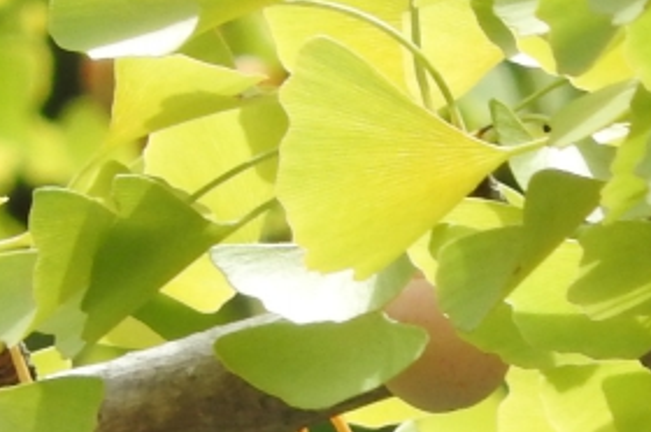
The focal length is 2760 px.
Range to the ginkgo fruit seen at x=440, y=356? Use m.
About 0.563 m from the camera.

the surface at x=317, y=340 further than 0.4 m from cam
Yes

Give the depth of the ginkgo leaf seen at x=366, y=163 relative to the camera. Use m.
Its depth is about 0.503 m.

